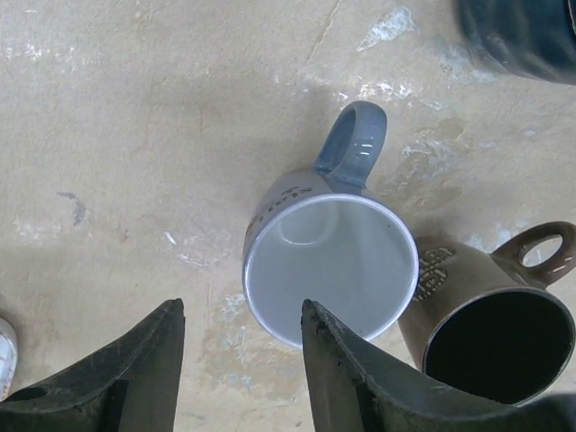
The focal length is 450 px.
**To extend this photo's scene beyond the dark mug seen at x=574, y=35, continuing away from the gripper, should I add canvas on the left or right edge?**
right

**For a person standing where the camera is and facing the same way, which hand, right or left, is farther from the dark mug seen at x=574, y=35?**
left

